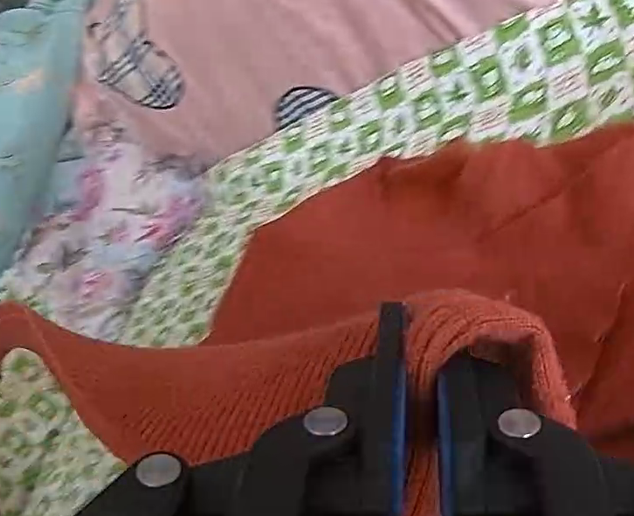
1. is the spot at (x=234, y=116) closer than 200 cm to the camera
yep
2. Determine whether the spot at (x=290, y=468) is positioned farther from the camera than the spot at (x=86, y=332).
nope
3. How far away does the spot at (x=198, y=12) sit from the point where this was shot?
64.4 cm
